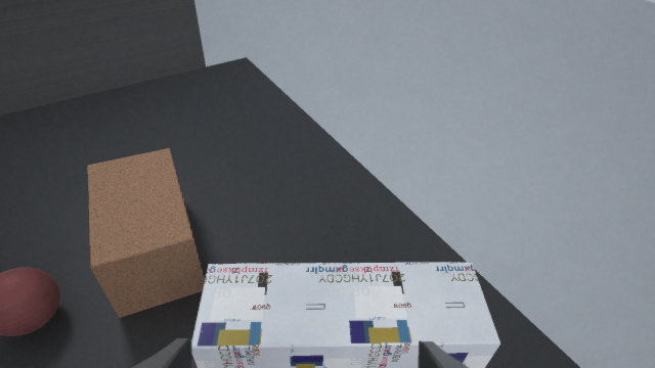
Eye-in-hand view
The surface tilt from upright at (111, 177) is 90 degrees.
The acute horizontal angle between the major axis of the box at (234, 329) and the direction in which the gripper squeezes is 1 degree.
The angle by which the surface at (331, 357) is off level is 90 degrees.
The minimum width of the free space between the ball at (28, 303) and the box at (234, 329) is 0.110 metres.
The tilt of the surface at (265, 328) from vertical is 90 degrees.
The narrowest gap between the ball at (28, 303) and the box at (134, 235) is 0.031 metres.
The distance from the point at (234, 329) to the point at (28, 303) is 0.150 metres.
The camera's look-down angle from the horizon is 42 degrees.
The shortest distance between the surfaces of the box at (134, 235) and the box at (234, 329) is 0.040 metres.
